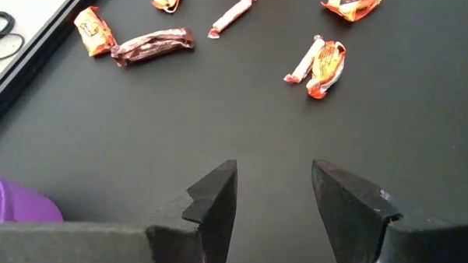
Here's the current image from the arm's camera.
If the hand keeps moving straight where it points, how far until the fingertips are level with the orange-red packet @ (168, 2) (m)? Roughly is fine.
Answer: The orange-red packet @ (168, 2) is 0.29 meters ahead.
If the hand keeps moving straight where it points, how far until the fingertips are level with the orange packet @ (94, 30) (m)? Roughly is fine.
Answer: The orange packet @ (94, 30) is 0.24 meters ahead.
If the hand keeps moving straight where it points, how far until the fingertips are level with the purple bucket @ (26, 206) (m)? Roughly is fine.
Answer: The purple bucket @ (26, 206) is 0.06 meters ahead.
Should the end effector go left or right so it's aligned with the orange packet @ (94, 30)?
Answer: That's left.
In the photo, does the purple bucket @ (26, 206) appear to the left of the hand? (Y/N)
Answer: Y
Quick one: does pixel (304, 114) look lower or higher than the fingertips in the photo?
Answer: Pixel (304, 114) is higher in the photo.
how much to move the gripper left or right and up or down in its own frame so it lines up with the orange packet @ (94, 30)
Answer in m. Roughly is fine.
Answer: Aligning the claw with the orange packet @ (94, 30) in gripper coordinates takes 0.21 meters to the left and 0.07 meters up.
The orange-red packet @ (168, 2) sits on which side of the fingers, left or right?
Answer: From what I can see, left.
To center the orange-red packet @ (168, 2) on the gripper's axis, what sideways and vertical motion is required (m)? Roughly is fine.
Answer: The gripper should go 0.12 meters to the left and 0.10 meters up.
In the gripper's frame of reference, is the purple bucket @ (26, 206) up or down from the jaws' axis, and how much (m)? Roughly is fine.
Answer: The gripper's vertical error to the purple bucket @ (26, 206), expressed in its own frame, is 0.06 meters down.
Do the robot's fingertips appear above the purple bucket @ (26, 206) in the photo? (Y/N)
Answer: Y.
